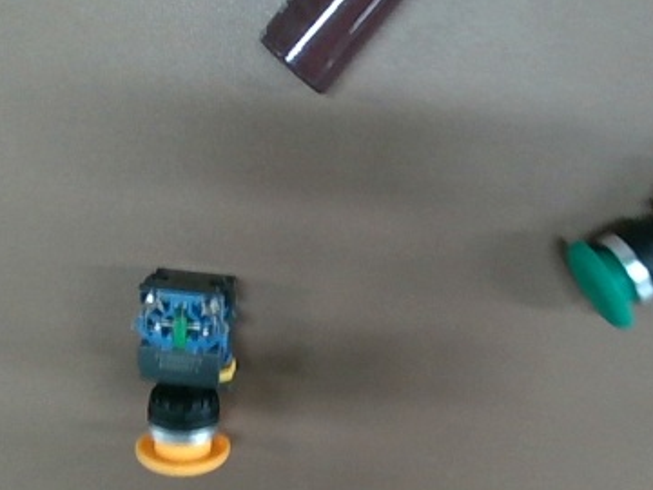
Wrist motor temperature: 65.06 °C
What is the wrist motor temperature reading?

65.06 °C

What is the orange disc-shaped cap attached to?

A black and blue switch body

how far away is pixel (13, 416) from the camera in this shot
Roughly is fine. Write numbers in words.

Three hundred ten millimetres

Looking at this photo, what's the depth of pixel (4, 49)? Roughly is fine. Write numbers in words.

Two hundred seventy millimetres

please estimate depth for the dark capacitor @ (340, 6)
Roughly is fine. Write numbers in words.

Two hundred forty millimetres

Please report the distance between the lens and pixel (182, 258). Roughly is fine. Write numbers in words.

Two hundred eighty-nine millimetres

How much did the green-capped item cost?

Can't tell from the photo

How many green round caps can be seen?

There is one green round cap.

